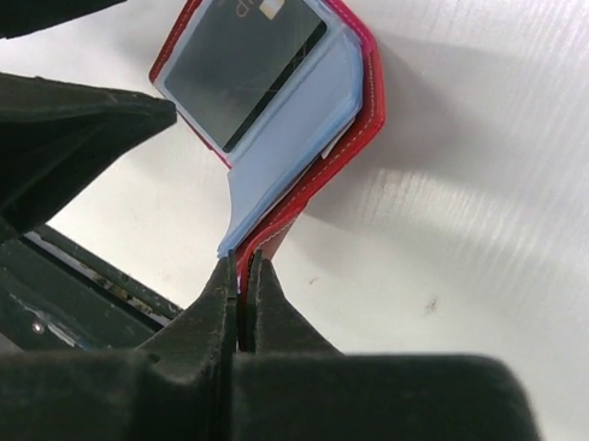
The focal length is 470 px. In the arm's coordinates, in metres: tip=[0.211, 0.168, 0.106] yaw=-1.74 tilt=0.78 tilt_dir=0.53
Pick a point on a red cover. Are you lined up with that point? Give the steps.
Red cover: at (269, 233)
Where the gripper would land if lowered straight down: (361, 196)
Offset right in the picture ≈ -0.005 m
Offset up in the picture ≈ 0.004 m
Picture right, in the arm's axes = (cos(yaw), sin(yaw)) = (cos(-1.74), sin(-1.74)) = (-0.168, -0.986)
Picture up, in the arm's axes = (-sin(yaw), cos(yaw)) = (0.986, -0.168)
Move = offset right · picture right + offset up · picture up = -0.005 · (-0.168, -0.986) + 0.004 · (0.986, -0.168) = (0.005, 0.004) m
Target = tip + move = (0.211, 0.168) + (0.005, 0.004) = (0.216, 0.172) m
Distance to move = √(0.005² + 0.004²) = 0.006 m
Lined up (within 0.02 m)? 0.006 < 0.02, so yes
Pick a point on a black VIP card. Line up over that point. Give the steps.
Black VIP card: at (258, 30)
Where the gripper would land if lowered straight down: (361, 196)
Offset right in the picture ≈ -0.050 m
Offset up in the picture ≈ 0.076 m
Picture right, in the arm's axes = (cos(yaw), sin(yaw)) = (cos(-1.74), sin(-1.74)) = (-0.168, -0.986)
Picture up, in the arm's axes = (-sin(yaw), cos(yaw)) = (0.986, -0.168)
Move = offset right · picture right + offset up · picture up = -0.050 · (-0.168, -0.986) + 0.076 · (0.986, -0.168) = (0.083, 0.037) m
Target = tip + move = (0.211, 0.168) + (0.083, 0.037) = (0.294, 0.205) m
Distance to move = √(0.083² + 0.037²) = 0.091 m
Lined up before the move (within 0.02 m)? 0.091 ≥ 0.02, so no
